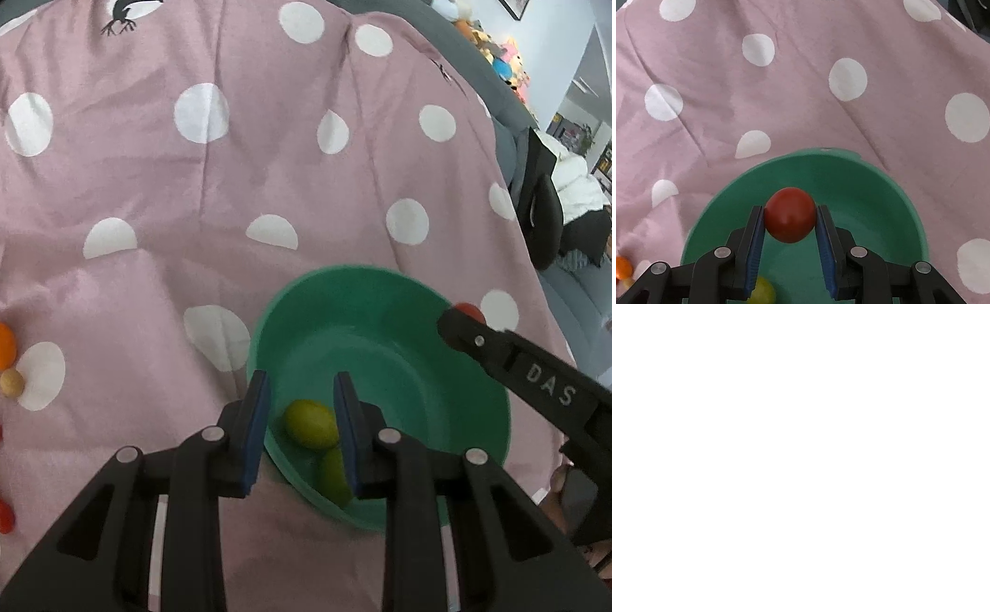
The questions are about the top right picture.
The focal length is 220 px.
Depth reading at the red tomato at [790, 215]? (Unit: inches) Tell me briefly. Around 4.2in.
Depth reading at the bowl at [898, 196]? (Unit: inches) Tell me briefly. Around 5.8in.
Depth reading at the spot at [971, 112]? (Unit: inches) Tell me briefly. Around 8.8in.
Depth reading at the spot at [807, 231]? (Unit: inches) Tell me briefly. Around 4.4in.
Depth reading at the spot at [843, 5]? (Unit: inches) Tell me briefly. Around 11.9in.
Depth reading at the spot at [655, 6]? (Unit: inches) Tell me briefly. Around 9.6in.
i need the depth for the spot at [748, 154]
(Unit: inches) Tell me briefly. I'd say 14.1in.
